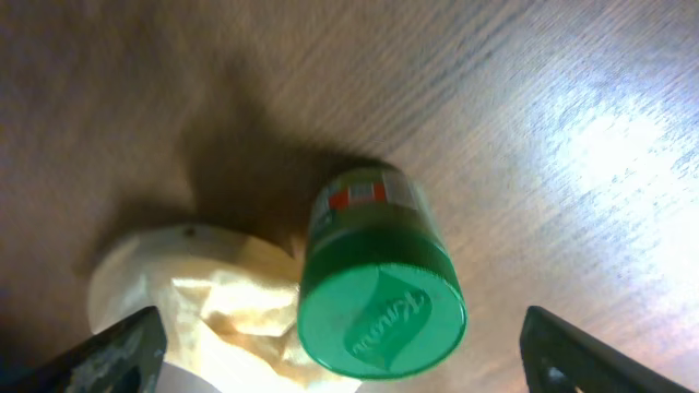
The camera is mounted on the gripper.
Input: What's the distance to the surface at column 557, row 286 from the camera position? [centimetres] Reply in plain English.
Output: The z-distance from the camera to the surface at column 557, row 286 is 23.4 cm.
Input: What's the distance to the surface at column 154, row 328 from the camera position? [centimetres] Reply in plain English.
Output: The z-distance from the camera to the surface at column 154, row 328 is 9.0 cm.
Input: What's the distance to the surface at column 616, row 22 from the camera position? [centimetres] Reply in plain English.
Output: The z-distance from the camera to the surface at column 616, row 22 is 15.6 cm.
